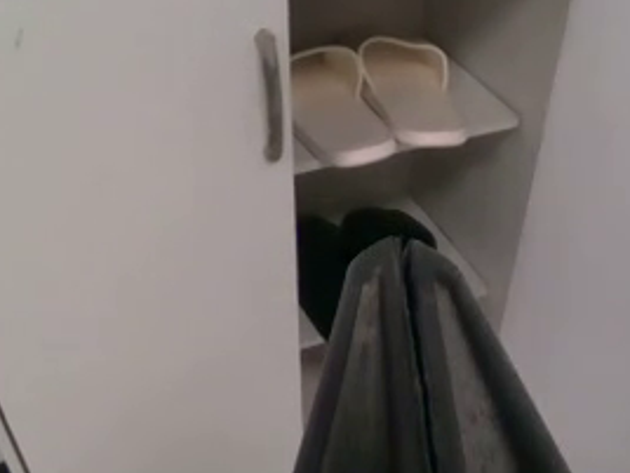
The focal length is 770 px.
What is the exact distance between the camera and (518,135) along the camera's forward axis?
2.494ft

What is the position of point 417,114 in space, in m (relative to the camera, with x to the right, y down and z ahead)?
(0.097, -0.113, 0.724)

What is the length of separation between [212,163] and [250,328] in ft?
0.543

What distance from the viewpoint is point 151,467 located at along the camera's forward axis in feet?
2.344

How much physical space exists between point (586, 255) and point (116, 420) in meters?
0.460

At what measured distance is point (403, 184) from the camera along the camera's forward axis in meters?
0.974

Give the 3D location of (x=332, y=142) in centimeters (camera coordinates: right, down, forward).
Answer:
(1.7, -8.0, 67.2)

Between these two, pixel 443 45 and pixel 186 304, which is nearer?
pixel 186 304

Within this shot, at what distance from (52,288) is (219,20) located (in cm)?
22.9

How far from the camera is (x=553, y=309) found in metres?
0.783

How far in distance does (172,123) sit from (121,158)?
43 mm

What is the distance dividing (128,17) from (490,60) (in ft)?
1.317

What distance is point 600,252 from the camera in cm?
70.5

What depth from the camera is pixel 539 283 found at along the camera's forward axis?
794mm

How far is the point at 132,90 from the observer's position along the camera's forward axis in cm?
51.3

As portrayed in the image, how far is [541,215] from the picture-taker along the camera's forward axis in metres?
0.763

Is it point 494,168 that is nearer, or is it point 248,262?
point 248,262

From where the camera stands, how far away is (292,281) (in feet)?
2.131

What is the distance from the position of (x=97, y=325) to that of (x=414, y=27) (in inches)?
19.53

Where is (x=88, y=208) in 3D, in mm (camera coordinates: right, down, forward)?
(-158, -19, 545)

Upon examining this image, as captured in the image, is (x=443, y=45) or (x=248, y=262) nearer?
(x=248, y=262)
